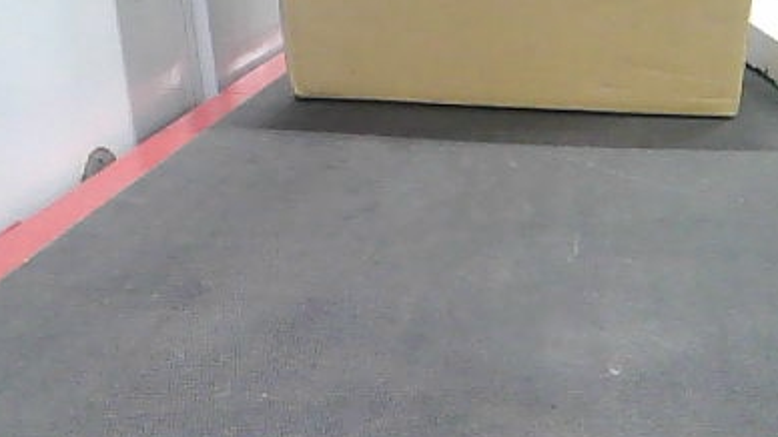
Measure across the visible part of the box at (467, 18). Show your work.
Real size ≈ 44.9 cm
Edge pixels: (283, 18), (746, 18)
Size in pixels = 746 - 283 = 463 px
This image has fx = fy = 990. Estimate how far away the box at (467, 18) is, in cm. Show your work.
Distance = focal length * real size / size in pixels = 990 * 44.9 / 463 = 96.0 cm
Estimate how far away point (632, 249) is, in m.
0.669
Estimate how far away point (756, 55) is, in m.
1.176
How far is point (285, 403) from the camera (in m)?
0.476
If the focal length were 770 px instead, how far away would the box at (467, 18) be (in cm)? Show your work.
Distance = focal length * real size / size in pixels = 770 * 44.9 / 463 = 74.7 cm
